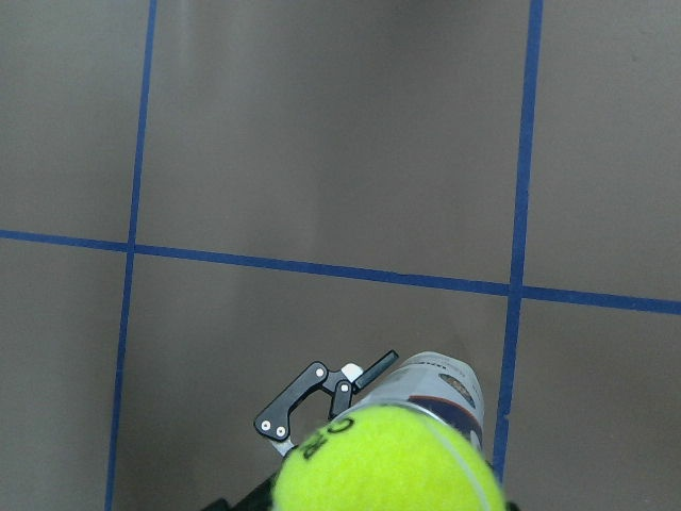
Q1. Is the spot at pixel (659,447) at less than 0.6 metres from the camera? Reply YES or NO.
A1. YES

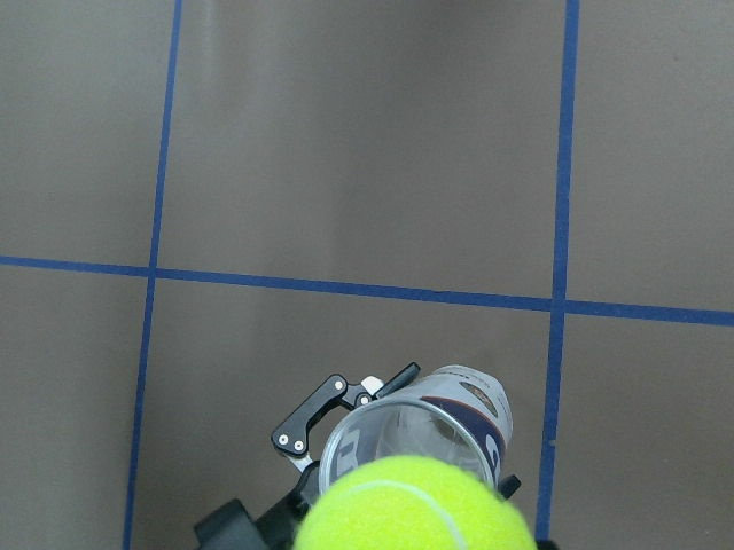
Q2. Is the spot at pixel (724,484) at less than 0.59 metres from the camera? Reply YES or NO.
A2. YES

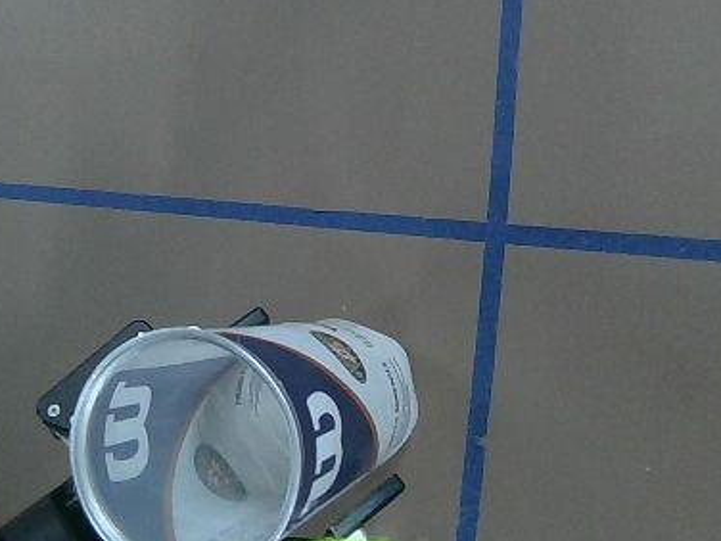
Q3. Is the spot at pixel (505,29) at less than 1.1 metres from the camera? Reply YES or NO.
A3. YES

